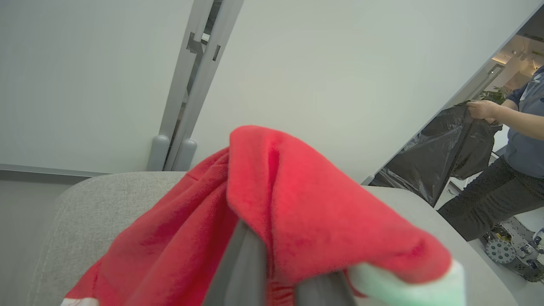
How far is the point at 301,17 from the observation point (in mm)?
456

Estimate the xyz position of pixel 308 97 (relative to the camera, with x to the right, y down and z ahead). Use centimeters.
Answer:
(11.0, -16.3, 61.7)

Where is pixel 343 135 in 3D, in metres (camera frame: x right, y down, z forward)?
(0.272, -0.065, 0.788)

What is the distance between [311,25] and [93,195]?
0.514 m

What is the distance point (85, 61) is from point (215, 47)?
0.815 ft

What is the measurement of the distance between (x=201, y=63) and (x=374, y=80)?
518 millimetres

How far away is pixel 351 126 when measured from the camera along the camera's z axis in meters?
0.767

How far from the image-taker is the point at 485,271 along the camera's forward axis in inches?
19.50

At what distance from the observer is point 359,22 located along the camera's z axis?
0.504 metres

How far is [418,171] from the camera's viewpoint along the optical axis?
974 mm

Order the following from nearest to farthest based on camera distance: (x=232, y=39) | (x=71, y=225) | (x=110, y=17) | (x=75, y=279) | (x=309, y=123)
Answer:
(x=75, y=279) → (x=71, y=225) → (x=110, y=17) → (x=232, y=39) → (x=309, y=123)

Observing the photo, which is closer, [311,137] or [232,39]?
[232,39]

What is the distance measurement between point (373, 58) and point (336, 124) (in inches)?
9.16

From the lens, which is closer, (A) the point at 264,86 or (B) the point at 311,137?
(A) the point at 264,86

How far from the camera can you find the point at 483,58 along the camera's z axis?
0.745m

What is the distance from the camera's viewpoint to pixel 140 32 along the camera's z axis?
0.382 meters

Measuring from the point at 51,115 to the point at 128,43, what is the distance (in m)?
0.232

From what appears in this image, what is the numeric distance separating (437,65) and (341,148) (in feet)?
1.399

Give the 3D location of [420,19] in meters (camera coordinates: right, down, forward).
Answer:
(0.405, -0.364, 0.548)

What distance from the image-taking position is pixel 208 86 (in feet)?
1.644

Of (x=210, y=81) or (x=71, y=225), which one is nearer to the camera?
(x=71, y=225)

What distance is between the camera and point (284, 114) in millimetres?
629

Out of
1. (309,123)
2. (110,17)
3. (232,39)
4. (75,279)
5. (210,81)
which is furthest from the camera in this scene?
(309,123)
